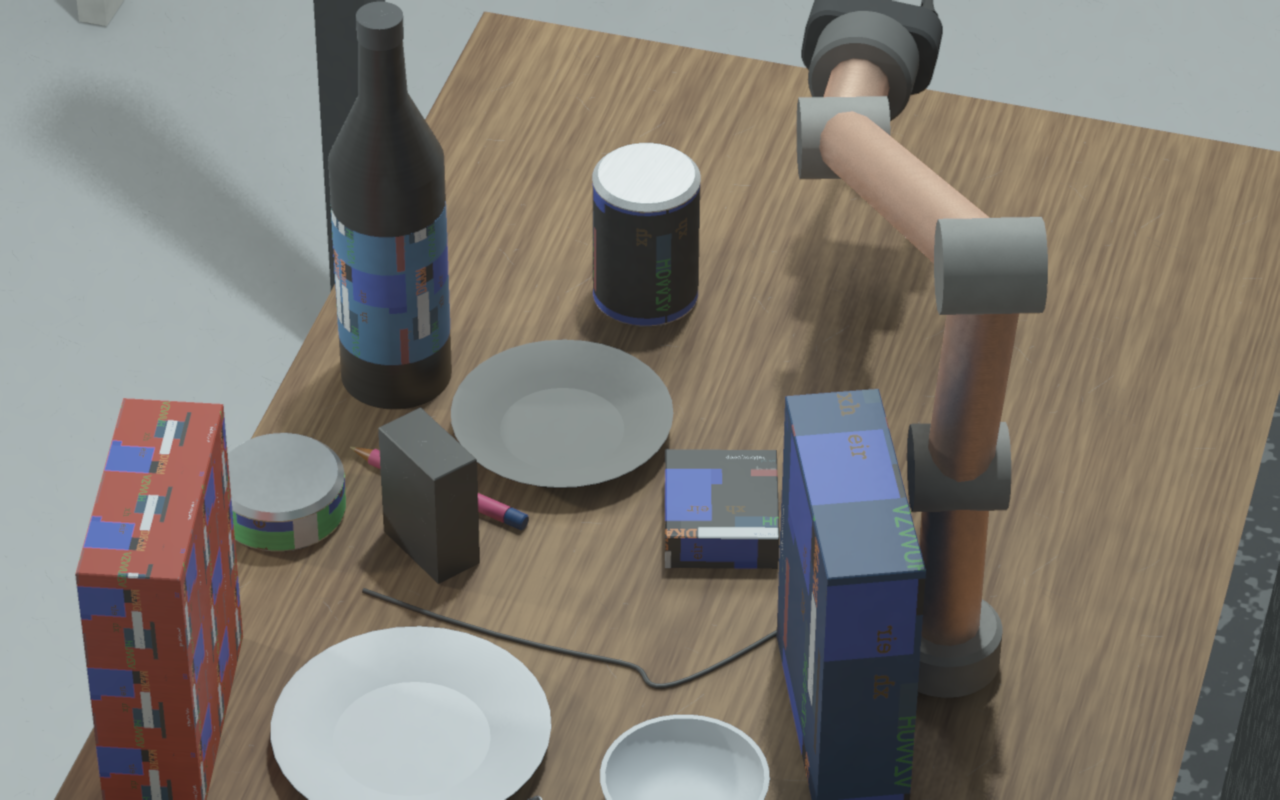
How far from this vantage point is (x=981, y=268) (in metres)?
2.252

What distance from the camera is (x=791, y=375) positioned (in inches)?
109.68

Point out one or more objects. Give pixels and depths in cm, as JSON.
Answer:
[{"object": "box", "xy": [721, 509], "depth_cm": 264.2}]

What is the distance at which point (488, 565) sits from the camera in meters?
2.643

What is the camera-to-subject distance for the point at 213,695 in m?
2.488

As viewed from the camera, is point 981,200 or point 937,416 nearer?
point 937,416

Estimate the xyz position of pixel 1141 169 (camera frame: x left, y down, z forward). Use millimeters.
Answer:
(-365, -168, 2959)

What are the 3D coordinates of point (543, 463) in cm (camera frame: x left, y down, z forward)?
(6.4, 4.2, 271.2)

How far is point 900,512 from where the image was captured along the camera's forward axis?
2381mm

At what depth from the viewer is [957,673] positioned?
2.536 meters

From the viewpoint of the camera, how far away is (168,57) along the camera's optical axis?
4.577 meters

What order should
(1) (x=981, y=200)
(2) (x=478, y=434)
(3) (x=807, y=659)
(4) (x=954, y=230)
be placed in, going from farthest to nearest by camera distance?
1. (1) (x=981, y=200)
2. (2) (x=478, y=434)
3. (3) (x=807, y=659)
4. (4) (x=954, y=230)

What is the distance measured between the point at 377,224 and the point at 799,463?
0.385 meters

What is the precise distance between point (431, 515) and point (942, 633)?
1.098 feet

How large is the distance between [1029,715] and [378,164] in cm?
54.7

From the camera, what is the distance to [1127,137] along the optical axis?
2988 millimetres

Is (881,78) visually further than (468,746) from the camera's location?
Yes

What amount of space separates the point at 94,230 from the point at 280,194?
204 millimetres
